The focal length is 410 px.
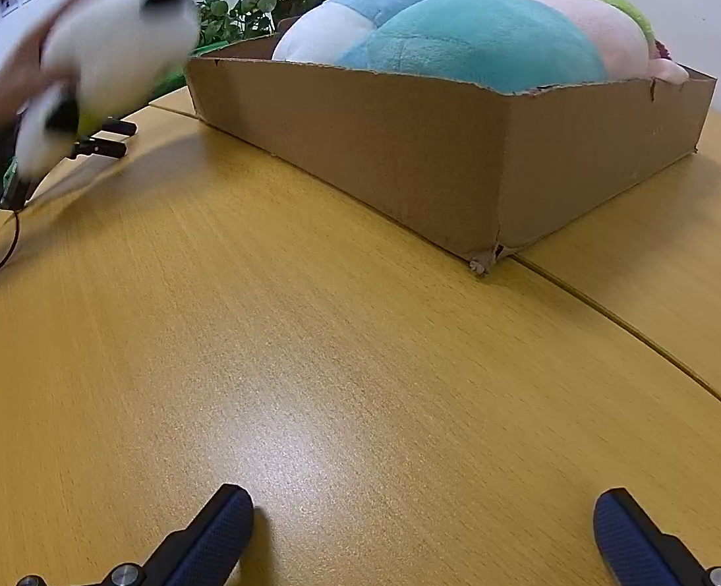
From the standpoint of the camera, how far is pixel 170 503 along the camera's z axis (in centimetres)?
11.6

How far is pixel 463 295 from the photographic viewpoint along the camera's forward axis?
0.555 ft

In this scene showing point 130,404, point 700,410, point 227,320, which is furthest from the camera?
point 227,320

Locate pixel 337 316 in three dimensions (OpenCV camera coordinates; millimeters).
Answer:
(-10, 10, 169)

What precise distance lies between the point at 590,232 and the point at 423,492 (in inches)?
6.64

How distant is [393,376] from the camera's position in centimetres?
14.3

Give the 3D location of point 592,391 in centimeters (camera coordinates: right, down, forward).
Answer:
(8.4, 3.4, 12.6)

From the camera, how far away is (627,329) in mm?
147

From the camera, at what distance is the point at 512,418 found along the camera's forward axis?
124 millimetres

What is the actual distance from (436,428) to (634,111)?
0.20m

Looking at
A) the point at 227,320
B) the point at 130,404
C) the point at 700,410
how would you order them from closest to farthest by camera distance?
1. the point at 700,410
2. the point at 130,404
3. the point at 227,320

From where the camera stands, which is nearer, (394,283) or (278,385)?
(278,385)

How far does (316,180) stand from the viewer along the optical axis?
0.26 meters

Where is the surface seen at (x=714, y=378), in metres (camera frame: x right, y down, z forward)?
(0.148, 0.029, 0.119)

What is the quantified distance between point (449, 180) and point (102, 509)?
0.19 meters

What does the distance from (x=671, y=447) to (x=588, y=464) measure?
0.04m

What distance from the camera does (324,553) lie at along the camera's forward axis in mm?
99

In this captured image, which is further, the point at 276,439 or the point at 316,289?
the point at 316,289

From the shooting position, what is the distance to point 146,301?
7.78 inches

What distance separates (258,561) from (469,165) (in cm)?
15.7

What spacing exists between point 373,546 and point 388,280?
0.11 m

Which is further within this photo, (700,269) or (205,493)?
(700,269)

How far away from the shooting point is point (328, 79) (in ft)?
0.61
